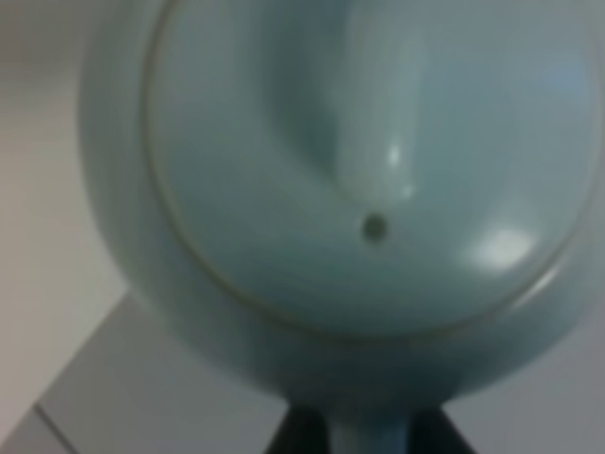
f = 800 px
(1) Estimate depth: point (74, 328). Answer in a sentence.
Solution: Point (74, 328) sits 32.1 centimetres from the camera.
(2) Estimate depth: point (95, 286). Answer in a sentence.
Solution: Point (95, 286) sits 30.9 centimetres from the camera.
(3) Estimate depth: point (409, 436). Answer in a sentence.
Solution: Point (409, 436) sits 10.6 centimetres from the camera.
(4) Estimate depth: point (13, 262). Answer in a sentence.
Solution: Point (13, 262) sits 26.5 centimetres from the camera.
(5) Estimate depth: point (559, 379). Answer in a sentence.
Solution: Point (559, 379) sits 37.5 centimetres from the camera.
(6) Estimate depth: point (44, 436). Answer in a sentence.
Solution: Point (44, 436) sits 44.9 centimetres from the camera.
